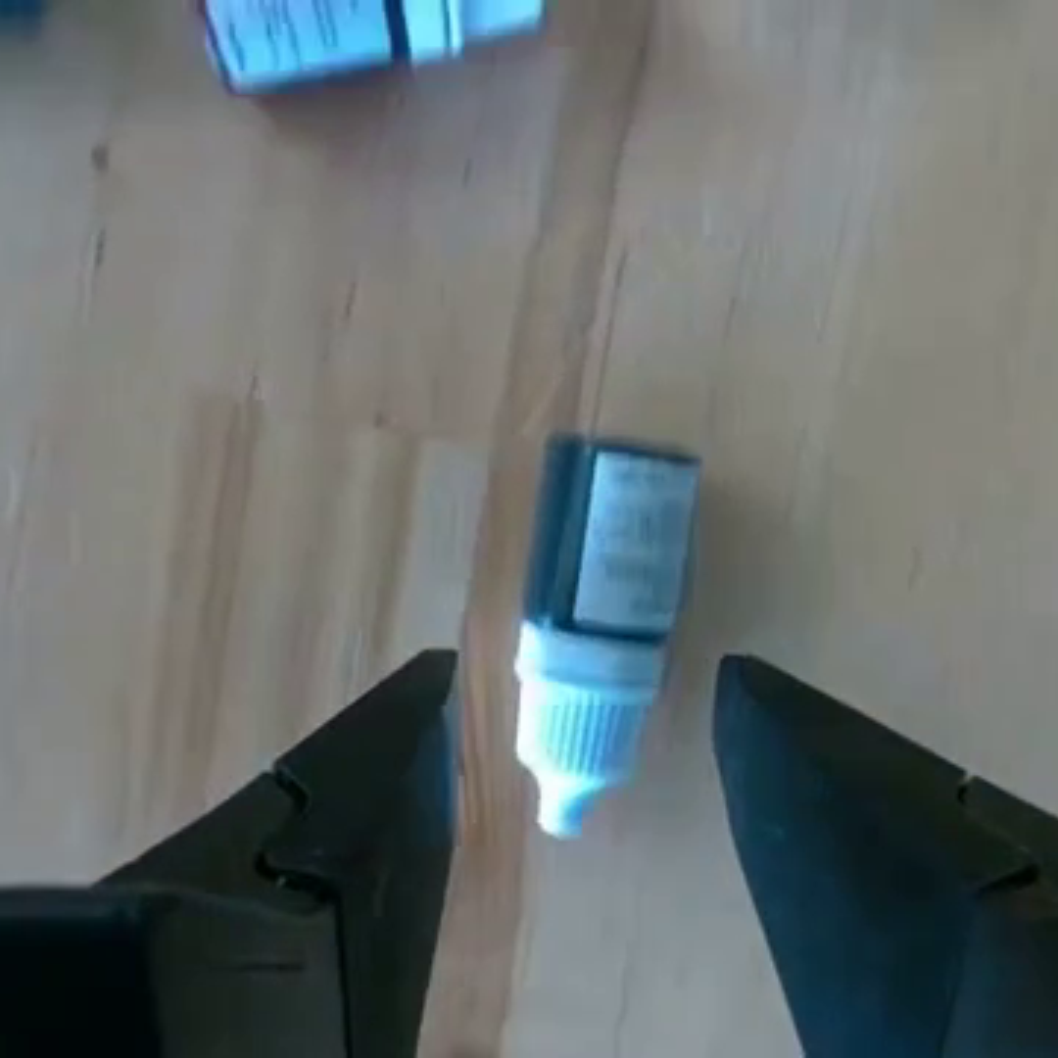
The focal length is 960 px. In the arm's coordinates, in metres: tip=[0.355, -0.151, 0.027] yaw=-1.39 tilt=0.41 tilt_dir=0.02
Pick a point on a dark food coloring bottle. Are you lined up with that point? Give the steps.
Dark food coloring bottle: pixel (615, 542)
Spot straight below the gripper: (604, 702)
Gap right in the picture ≈ 0.001 m
Gap up in the picture ≈ 0.018 m
Picture right, in the arm's axes = (cos(yaw), sin(yaw)) = (cos(-1.39), sin(-1.39)) = (0.180, -0.984)
Picture up, in the arm's axes = (-sin(yaw), cos(yaw)) = (0.984, 0.180)
Move = gap right × picture right + gap up × picture up = 0.001 × (0.180, -0.984) + 0.018 × (0.984, 0.180) = (0.018, 0.002) m
Goal = tip + move = (0.355, -0.151) + (0.018, 0.002) = (0.373, -0.149) m
Distance to move = √(0.018² + 0.002²) = 0.018 m
Lined up (within 0.02 m)? 0.018 < 0.02, so yes
